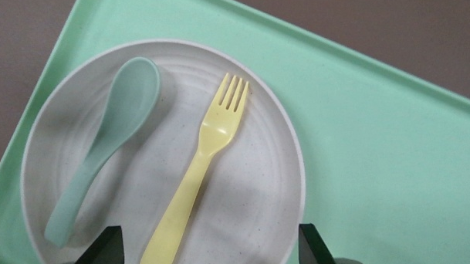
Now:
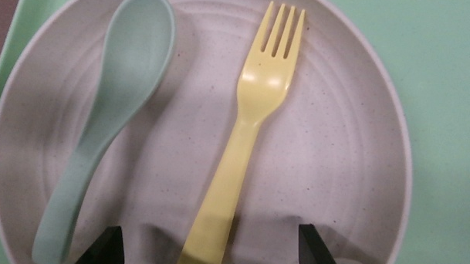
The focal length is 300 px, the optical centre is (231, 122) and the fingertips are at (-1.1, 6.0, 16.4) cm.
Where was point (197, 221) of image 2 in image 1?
[162, 220]
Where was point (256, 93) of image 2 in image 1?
[212, 134]
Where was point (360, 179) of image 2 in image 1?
[278, 201]
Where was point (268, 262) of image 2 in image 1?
[211, 254]
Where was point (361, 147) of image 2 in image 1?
[281, 179]
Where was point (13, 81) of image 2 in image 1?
[44, 110]
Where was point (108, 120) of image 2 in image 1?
[107, 143]
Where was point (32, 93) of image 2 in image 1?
[56, 118]
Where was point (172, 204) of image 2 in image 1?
[147, 206]
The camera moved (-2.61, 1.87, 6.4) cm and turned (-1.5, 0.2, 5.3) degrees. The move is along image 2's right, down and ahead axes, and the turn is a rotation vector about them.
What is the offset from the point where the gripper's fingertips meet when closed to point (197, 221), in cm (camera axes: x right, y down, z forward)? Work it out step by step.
In image 1: (162, 220)
Lens distortion: small
Without the rotation = (162, 220) rotated by (1.5, -0.2, -5.3) degrees = (170, 217)
Shift in x = 170 − 197 = -27 px
Pixels from centre = 170 − 231 = -61 px
Depth = (focal length × move right − pixels from centre × move ahead) ÷ shift = (300 × (-2.61) − (-61) × 6.4) ÷ (-27) = (-783 − (-390.4)) ÷ (-27) = -392.6 ÷ (-27) = 14.5 cm
Right of the camera = (x − centre x) × depth ÷ focal length = (197 − 231) × 14.5 ÷ 300 = -1.6 cm
Down from the camera = (y − centre y) × depth ÷ focal length = (221 − 122) × 14.5 ÷ 300 = 4.8 cm
From the fingertips = (right, down, depth) − fingertips = (-1.6, 4.8, 14.5) − (-1.1, 6.0, 16.4) = (-0.5, -1.2, -1.9) cm
If I closed now, would that point be between the fingertips? maybe
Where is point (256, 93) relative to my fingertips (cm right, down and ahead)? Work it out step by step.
In image 1: (212, 134)
Lens distortion: small
Without the rotation = (212, 134) rotated by (1.5, -0.2, -5.3) degrees = (212, 128)
Shift in x = 212 − 256 = -44 px
Pixels from centre = 212 − 231 = -19 px
Depth = (focal length × move right − pixels from centre × move ahead) ÷ shift = (300 × (-2.61) − (-19) × 6.4) ÷ (-44) = (-783 − (-121.6)) ÷ (-44) = -661.4 ÷ (-44) = 15.0 cm
Right of the camera = (x − centre x) × depth ÷ focal length = (256 − 231) × 15.0 ÷ 300 = 1.2 cm
Down from the camera = (y − centre y) × depth ÷ focal length = (93 − 122) × 15.0 ÷ 300 = -1.4 cm
From the fingertips = (right, down, depth) − fingertips = (1.2, -1.4, 15.0) − (-1.1, 6.0, 16.4) = (2.3, -7.4, -1.4) cm
If I closed now, would that point be between the fingertips? no
